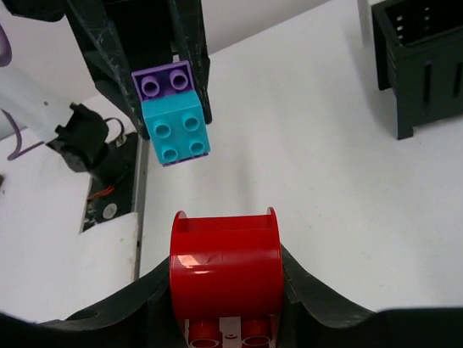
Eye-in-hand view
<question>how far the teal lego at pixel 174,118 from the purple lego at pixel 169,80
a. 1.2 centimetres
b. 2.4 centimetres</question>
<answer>b</answer>
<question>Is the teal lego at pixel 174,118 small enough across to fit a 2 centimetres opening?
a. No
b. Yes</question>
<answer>a</answer>
